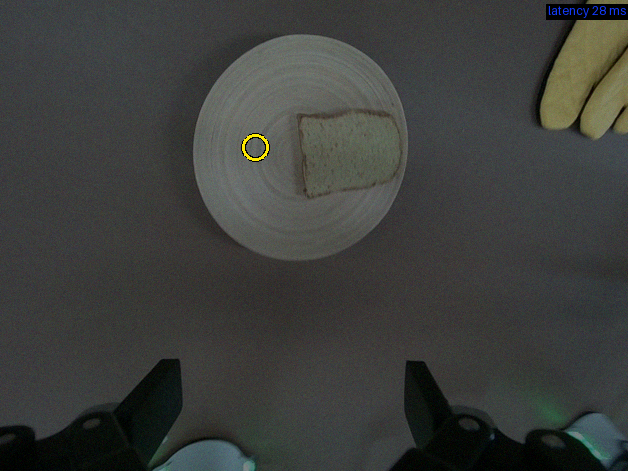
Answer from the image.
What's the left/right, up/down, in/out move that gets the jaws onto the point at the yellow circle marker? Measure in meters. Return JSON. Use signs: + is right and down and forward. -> {"right_m": -0.075, "down_m": -0.157, "forward_m": 0.373}
